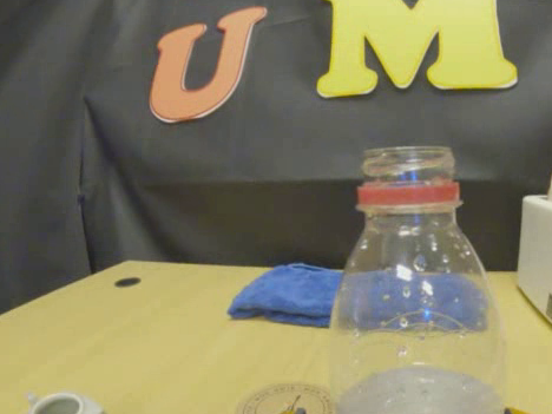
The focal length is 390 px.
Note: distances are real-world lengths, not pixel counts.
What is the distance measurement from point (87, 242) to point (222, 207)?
597 mm

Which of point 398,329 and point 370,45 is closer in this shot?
point 398,329

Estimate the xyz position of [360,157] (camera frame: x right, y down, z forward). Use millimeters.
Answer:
(143, -99, 641)

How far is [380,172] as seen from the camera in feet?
0.383

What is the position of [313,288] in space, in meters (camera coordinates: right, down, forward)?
(0.050, 0.129, 0.519)

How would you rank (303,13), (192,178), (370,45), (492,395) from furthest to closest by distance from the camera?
(192,178) → (303,13) → (370,45) → (492,395)

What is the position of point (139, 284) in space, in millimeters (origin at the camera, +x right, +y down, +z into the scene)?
(-301, 169, 752)

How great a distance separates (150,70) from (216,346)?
870 mm

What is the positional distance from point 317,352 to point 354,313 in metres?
0.297

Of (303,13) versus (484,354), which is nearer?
(484,354)

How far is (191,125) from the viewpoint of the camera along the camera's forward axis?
33.61 inches

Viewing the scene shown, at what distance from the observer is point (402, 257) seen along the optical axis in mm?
106

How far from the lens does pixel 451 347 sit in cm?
9.5

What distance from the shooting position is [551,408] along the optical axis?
20.0 cm

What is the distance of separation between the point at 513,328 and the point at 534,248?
0.138 metres

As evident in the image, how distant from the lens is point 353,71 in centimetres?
64.6

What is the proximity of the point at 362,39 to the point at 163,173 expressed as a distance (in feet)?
1.850

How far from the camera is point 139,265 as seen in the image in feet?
3.044

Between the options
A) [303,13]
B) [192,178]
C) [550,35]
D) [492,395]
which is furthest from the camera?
[192,178]

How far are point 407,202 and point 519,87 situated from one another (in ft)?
1.806

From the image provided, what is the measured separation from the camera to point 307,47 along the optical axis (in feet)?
2.289

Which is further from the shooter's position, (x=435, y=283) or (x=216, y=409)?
(x=216, y=409)

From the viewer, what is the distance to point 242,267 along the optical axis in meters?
0.810
